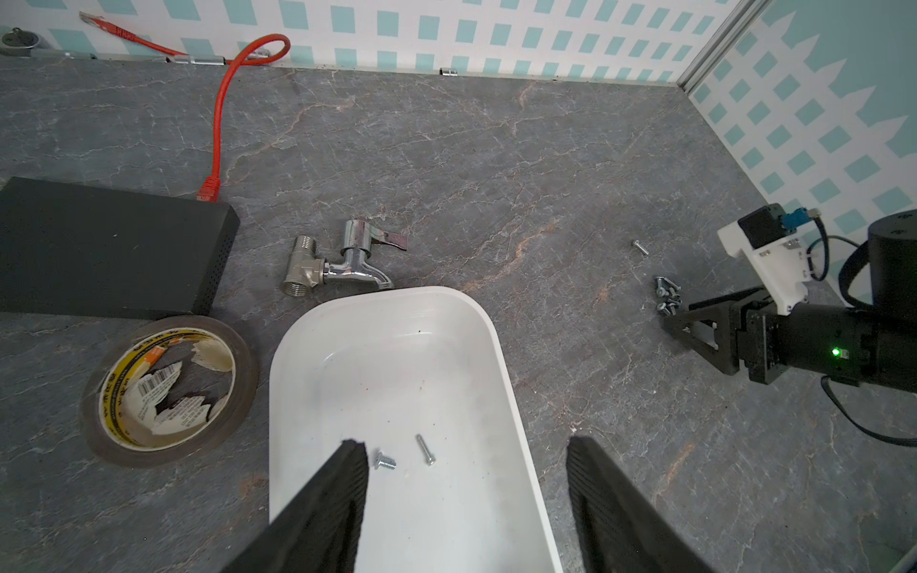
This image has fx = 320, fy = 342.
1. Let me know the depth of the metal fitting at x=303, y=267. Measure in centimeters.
28.8 cm
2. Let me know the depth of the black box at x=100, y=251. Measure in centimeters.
25.1 cm
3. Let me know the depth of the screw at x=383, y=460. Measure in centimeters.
25.3 cm
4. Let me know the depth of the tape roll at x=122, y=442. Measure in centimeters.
21.1 cm
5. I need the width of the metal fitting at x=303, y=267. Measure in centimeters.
3.2 cm
